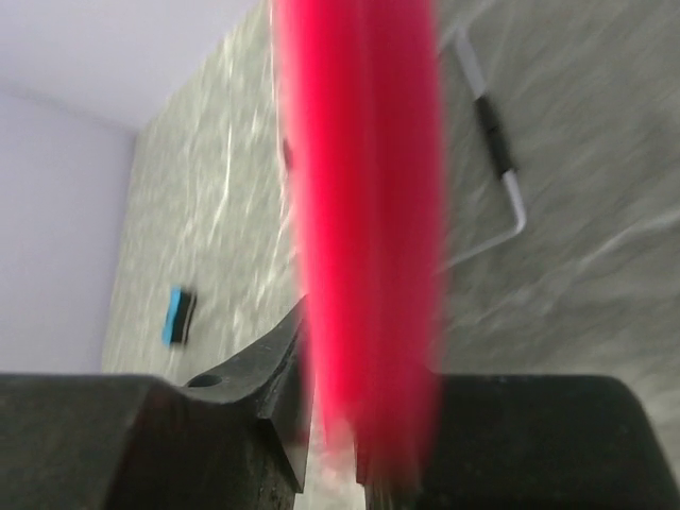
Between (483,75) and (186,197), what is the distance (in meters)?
0.474

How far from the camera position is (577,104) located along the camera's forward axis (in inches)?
8.35

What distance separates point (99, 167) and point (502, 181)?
2.935ft

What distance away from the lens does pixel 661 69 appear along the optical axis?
187 mm

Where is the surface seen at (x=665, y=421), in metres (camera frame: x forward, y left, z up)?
(0.164, -0.126, -0.067)

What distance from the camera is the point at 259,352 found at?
0.318 ft

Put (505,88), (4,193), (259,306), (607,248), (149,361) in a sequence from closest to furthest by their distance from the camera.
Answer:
1. (607,248)
2. (505,88)
3. (259,306)
4. (149,361)
5. (4,193)

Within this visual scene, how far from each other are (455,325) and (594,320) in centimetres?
7.4

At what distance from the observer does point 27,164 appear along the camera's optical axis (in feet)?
2.593

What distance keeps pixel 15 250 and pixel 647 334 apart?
0.945 meters

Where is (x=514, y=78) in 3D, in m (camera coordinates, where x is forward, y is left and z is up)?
(0.241, -0.097, 0.102)

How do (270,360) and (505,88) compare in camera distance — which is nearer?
(270,360)

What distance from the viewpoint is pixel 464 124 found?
0.261 metres

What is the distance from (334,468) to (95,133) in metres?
0.887

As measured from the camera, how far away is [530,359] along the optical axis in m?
0.207

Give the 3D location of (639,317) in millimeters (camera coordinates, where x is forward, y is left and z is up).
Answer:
(177, -124, -27)

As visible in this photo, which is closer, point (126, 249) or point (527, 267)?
point (527, 267)

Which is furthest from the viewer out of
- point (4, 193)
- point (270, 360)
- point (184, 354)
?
point (4, 193)

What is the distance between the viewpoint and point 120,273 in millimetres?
798

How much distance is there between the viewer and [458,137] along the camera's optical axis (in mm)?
263

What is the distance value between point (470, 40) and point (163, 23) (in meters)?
0.507

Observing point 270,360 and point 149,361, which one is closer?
point 270,360

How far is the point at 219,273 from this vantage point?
479 millimetres
